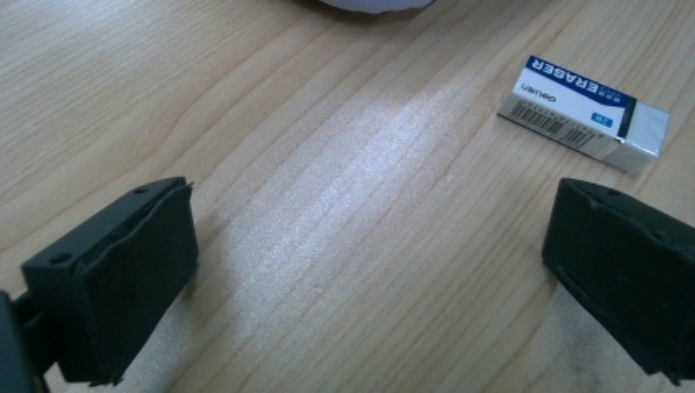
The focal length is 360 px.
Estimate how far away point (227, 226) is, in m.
0.098
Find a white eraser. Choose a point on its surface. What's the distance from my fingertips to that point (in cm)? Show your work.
Where the fingertips would meet: pixel (379, 203), depth: about 11.2 cm
White eraser: pixel (584, 113), depth: about 10.1 cm
Ahead = object depth - fingertip depth = 10.1 - 11.2 = -1.1 cm
Right of the fingertips: about 5.8 cm
Down from the fingertips: about -2.6 cm
Total distance = sqrt(ahead^2 + right^2 + down^2) = sqrt((-1.1)^2 + 5.8^2 + (-2.6)^2) = 6.5 cm
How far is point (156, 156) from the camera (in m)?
0.106
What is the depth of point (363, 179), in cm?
10.4
